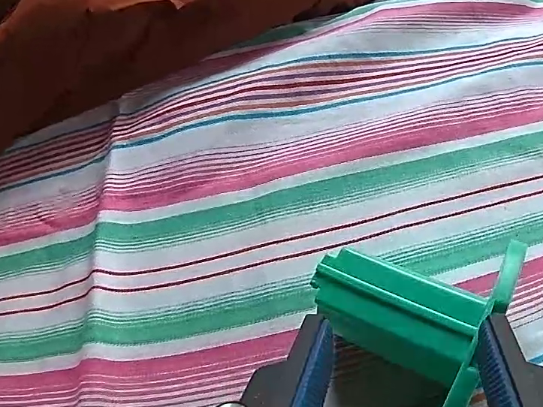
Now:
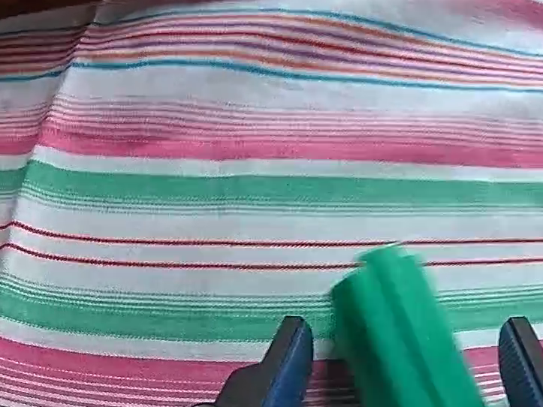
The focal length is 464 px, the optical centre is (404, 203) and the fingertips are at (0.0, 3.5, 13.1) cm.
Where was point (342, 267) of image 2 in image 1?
[367, 239]
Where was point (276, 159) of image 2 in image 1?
[296, 174]
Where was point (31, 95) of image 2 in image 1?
[84, 179]
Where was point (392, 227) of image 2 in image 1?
[399, 199]
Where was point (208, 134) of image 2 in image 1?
[238, 170]
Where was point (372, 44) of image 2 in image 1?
[349, 73]
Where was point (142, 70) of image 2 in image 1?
[172, 137]
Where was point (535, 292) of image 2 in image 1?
[530, 220]
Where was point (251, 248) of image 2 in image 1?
[293, 241]
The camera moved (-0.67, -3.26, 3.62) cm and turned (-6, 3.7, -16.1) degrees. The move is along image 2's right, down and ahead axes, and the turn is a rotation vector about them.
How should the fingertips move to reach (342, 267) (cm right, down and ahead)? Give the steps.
Match in image 1: (367, 239)
Lens distortion: small
Corrected for the turn = (367, 239) rotated by (6, -3.7, 16.1) degrees = (335, 175)
Disparity in y = 175 − 267 = -92 px
Pixels from centre = 175 − 203 = -28 px
Depth = (focal length × move down − pixels from centre × move ahead) / disparity = (464 × (-3.26) − (-28) × 3.62) / (-92) = (-1512.64 − (-101.36)) / (-92) = -1411.28 / (-92) = 15.3 cm
Right of the camera = (x − centre x) × depth / focal length = (342 − 404) × 15.3 / 464 = -2.0 cm
Down from the camera = (y − centre y) × depth / focal length = (267 − 203) × 15.3 / 464 = 2.1 cm
From the fingertips = (right, down, depth) − fingertips = (-2.0, 2.1, 15.3) − (0.0, 3.5, 13.1) = (-2.0, -1.4, 2.2) cm
Between the fingers? no
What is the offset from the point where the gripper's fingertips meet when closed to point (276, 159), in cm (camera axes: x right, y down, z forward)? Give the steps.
Match in image 1: (296, 174)
Lens distortion: small
Corrected for the turn = (296, 174) rotated by (6, -3.7, 16.1) degrees = (282, 90)
Disparity in y = 90 − 159 = -69 px
Pixels from centre = 90 − 203 = -113 px
Depth = (focal length × move down − pixels from centre × move ahead) / disparity = (464 × (-3.26) − (-113) × 3.62) / (-69) = (-1512.64 − (-409.06)) / (-69) = -1103.58 / (-69) = 16.0 cm
Right of the camera ≈ -4.6 cm
Down from the camera ≈ -1.6 cm
From the fingertips = (right, down, depth) − fingertips = (-4.6, -1.6, 16.0) − (0.0, 3.5, 13.1) = (-4.6, -5.1, 2.9) cm
Between the fingers? no
